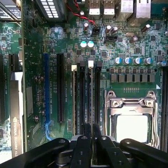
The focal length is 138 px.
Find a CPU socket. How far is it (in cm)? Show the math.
Pixel: (132, 123)
Opposite edges: (104, 119), (157, 119)
Apparent size = 157 - 104 = 53 px
True size ~ 7.3 cm
Distance = focal length * true size / apparent size = 138 * 7.3 / 53 = 19.0 cm
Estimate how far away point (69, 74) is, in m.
0.185
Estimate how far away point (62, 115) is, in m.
0.187
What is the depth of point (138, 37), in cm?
18.4
